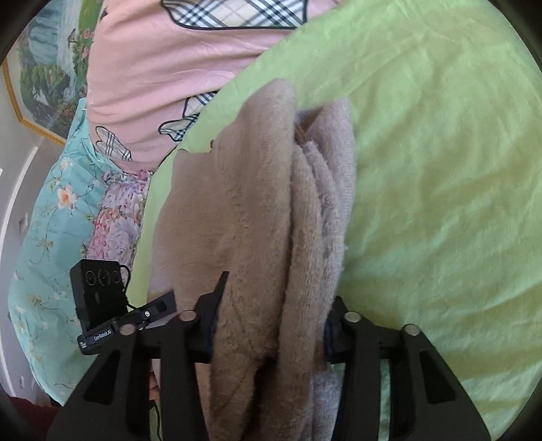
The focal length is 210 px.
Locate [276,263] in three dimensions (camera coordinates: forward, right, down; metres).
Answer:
(0.086, 0.003, 0.017)

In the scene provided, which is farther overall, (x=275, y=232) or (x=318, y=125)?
(x=318, y=125)

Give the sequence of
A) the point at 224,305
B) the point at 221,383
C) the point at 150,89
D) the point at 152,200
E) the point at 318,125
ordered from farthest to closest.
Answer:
the point at 152,200
the point at 150,89
the point at 318,125
the point at 224,305
the point at 221,383

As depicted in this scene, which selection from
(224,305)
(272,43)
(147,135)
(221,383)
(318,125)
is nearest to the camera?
(221,383)

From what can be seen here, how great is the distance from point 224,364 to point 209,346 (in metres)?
0.011

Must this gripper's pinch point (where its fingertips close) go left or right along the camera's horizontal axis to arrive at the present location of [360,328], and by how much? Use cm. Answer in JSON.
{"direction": "right", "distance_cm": 3.5}

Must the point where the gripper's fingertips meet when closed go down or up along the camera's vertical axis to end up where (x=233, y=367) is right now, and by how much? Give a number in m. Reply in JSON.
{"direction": "down", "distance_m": 0.021}

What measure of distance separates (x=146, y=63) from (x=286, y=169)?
359 mm

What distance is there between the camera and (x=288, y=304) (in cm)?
8.0

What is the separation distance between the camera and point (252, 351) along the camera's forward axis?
0.239 ft

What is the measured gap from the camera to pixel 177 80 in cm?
28.1

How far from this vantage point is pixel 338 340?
0.228 feet

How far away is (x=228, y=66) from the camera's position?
0.260 m

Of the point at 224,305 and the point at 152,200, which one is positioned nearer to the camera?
the point at 224,305

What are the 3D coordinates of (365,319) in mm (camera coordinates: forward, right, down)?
(73, 40, 40)

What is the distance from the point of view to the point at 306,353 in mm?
69

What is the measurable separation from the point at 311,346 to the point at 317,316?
0.013 meters

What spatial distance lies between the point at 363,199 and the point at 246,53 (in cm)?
27.7

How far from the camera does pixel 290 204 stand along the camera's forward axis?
9.5 cm

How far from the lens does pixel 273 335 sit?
0.078 m

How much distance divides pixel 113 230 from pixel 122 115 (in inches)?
16.43

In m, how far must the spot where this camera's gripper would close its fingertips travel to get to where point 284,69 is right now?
0.225

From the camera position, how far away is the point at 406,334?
60mm

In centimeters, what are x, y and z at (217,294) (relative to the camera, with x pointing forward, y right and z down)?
(9.1, -2.4, 3.3)

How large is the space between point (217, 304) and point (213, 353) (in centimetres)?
2.3

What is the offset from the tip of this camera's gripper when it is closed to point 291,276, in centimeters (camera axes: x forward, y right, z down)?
(-4.5, 0.8, -1.4)

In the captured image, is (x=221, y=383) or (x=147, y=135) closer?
(x=221, y=383)
